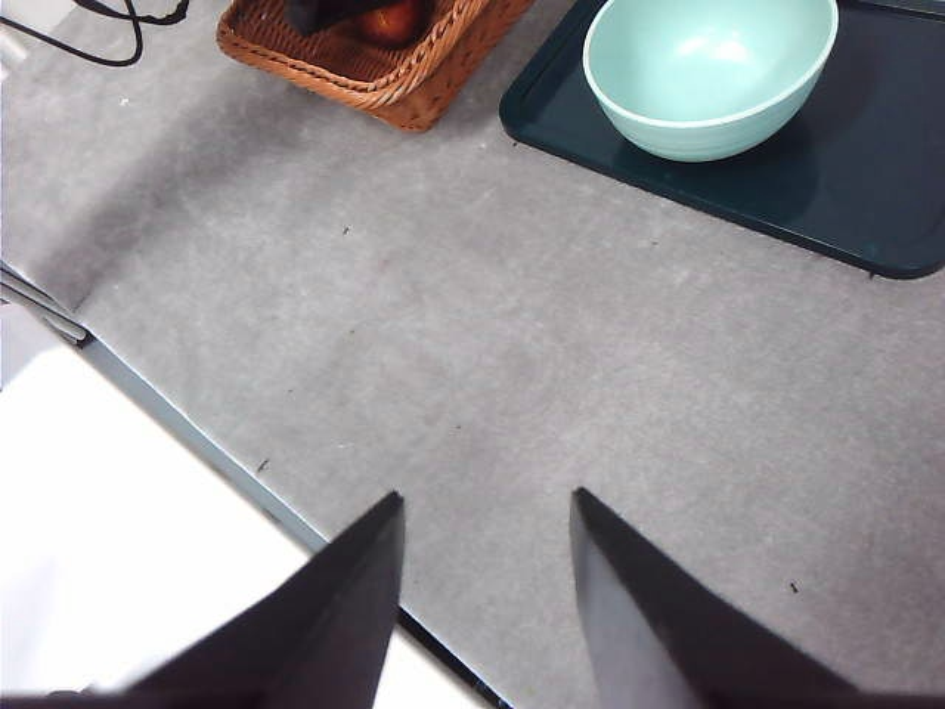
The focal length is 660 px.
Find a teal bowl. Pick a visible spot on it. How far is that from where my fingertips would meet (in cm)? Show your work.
Where the fingertips would meet: pixel (489, 512), depth ~ 12.3 cm
Teal bowl: pixel (697, 80), depth ~ 38.7 cm
Forward = object depth - fingertip depth = 38.7 - 12.3 = 26.4 cm
Right of the fingertips ~ 12.2 cm
Down from the fingertips ~ -18.7 cm
Distance = sqrt(forward**2 + right**2 + down**2) = sqrt(26.4**2 + 12.2**2 + (-18.7)**2) = 34.6 cm
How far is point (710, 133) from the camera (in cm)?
31.5
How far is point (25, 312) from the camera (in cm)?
50.3
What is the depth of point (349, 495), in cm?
35.1
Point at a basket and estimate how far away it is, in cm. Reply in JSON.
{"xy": [405, 87], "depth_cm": 38.3}
